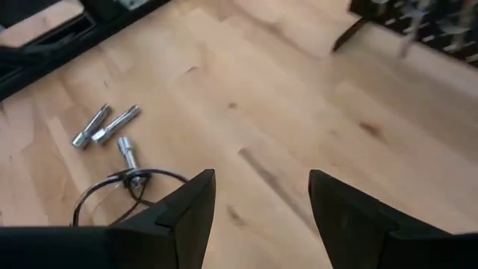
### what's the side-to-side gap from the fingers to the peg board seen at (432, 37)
8.7 in to the right, roughly.

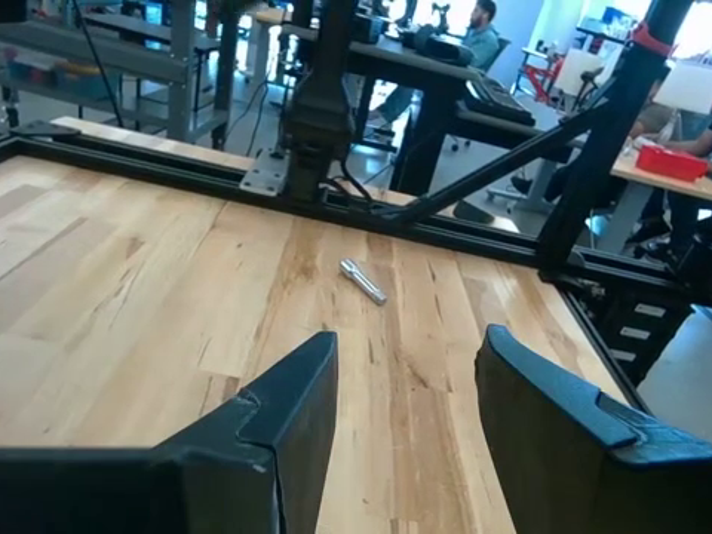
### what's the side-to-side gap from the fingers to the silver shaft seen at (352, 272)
1.1 in to the left, roughly.

